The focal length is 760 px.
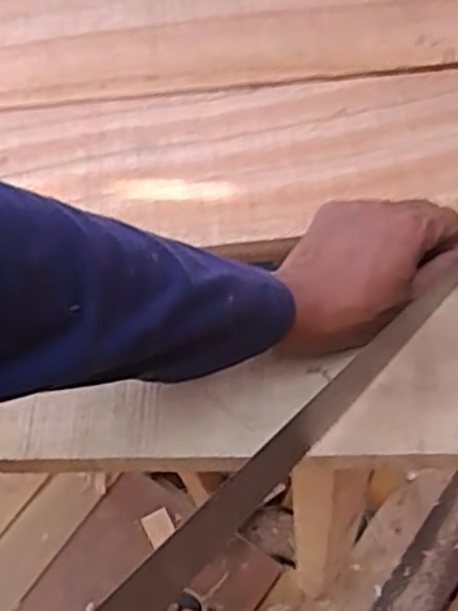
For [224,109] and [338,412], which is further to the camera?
[224,109]

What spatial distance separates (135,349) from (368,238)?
0.153m

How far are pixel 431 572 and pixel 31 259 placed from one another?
0.979m

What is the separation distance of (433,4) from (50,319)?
1.295 ft

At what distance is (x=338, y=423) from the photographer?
42.6cm

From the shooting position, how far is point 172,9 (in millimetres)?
579

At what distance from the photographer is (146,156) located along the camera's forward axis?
1.749 ft

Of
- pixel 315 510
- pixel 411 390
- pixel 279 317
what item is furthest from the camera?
pixel 315 510

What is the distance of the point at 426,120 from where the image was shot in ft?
1.700

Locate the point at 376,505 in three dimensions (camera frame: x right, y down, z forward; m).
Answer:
(0.235, 0.319, 1.166)

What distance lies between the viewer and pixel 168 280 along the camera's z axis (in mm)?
346

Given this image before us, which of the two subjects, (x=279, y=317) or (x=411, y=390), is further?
(x=411, y=390)

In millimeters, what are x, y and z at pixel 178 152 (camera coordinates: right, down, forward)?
(-31, -98, 529)

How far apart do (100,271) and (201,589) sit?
912 millimetres

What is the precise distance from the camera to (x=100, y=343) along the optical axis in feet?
1.062

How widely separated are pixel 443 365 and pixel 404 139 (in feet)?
0.536

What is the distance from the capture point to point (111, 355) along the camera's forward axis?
0.331 meters

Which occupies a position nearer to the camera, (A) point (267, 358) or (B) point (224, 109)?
(A) point (267, 358)

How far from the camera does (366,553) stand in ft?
3.659

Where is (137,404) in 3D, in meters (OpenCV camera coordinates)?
(-0.053, 0.059, 0.448)

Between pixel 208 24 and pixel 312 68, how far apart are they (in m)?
0.082

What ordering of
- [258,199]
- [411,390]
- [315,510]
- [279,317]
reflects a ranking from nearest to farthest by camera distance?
1. [279,317]
2. [411,390]
3. [258,199]
4. [315,510]

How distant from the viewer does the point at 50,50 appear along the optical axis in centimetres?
57.8
